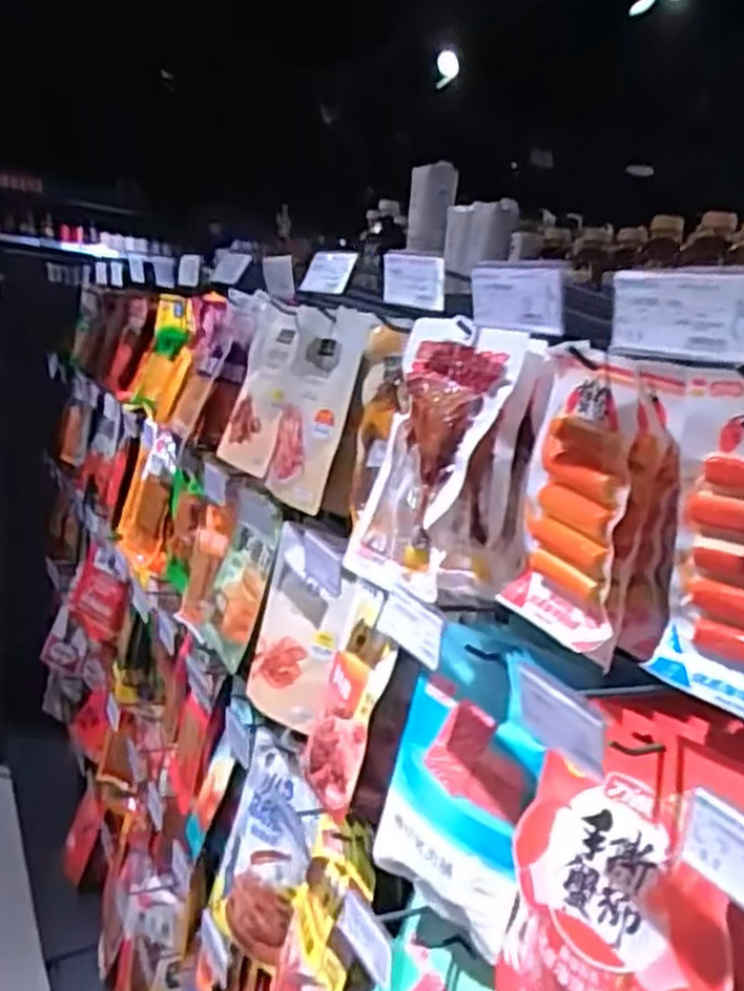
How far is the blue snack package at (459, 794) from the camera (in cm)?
71.1
